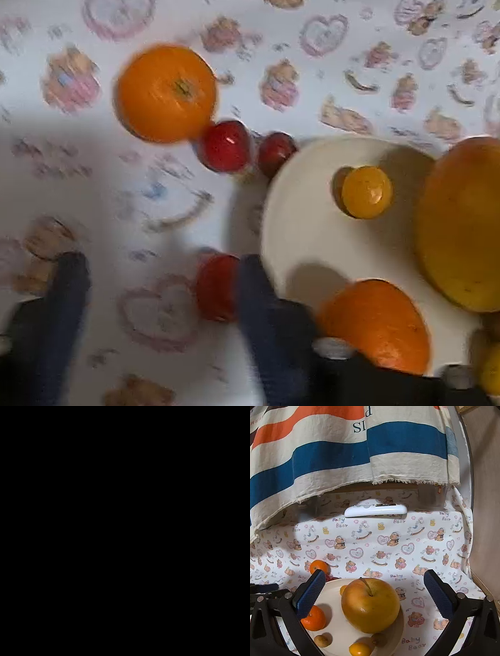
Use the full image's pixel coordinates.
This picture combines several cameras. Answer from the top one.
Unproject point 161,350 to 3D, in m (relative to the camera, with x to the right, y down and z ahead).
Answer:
(-0.031, 0.056, 0.155)

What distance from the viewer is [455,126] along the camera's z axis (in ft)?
1.235

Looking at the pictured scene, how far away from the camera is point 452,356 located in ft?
0.658

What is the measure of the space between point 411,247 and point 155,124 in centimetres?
15.4

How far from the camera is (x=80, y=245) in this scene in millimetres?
168

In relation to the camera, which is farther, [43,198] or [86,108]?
[86,108]

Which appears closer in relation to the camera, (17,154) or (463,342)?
(17,154)

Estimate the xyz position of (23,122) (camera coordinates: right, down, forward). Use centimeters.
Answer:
(-11.0, -3.8, 18.9)

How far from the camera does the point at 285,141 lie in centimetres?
22.6

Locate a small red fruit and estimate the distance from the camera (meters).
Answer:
(216, 287), 0.163 meters

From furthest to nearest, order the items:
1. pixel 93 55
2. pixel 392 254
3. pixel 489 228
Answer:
pixel 392 254 > pixel 93 55 > pixel 489 228

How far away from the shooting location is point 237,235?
0.204m

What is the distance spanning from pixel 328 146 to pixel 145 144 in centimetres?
9.5

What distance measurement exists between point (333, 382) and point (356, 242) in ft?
0.490

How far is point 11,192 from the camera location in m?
0.168

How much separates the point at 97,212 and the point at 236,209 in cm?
6.8

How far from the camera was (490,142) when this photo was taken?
0.647 ft

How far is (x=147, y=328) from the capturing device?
0.158 meters
